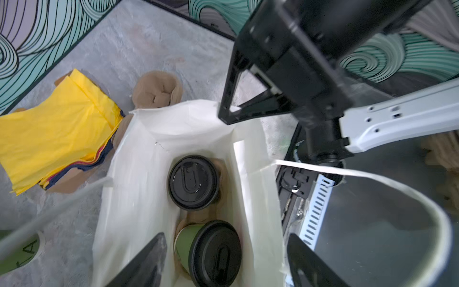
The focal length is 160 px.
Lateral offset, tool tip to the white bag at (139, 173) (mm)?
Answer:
95 mm left
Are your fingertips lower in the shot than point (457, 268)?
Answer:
no
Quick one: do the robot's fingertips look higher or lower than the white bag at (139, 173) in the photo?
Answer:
lower
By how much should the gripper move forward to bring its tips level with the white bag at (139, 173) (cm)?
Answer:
8.2 cm
